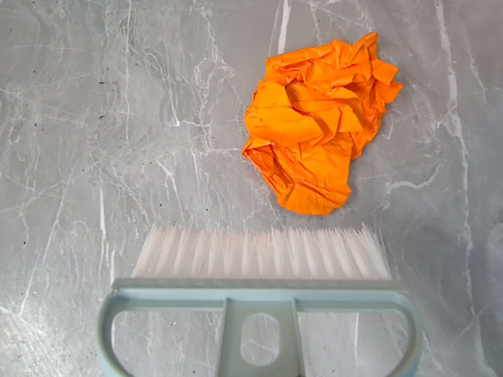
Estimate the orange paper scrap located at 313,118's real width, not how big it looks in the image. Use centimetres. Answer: ~8.4cm.
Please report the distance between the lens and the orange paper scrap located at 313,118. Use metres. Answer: ~0.252m.
